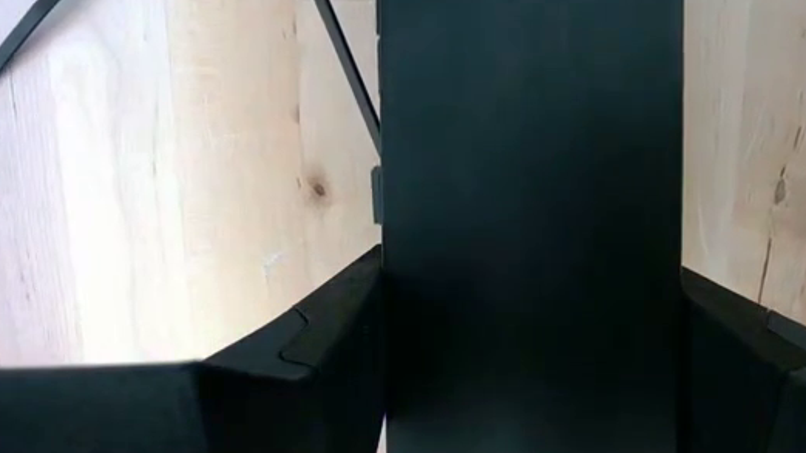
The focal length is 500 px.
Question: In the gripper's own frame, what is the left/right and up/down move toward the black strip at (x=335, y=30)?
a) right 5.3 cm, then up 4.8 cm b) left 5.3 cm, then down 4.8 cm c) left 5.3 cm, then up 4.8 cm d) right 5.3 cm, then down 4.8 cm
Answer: c

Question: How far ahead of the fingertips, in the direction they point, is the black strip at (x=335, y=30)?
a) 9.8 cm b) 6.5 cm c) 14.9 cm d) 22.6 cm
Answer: b

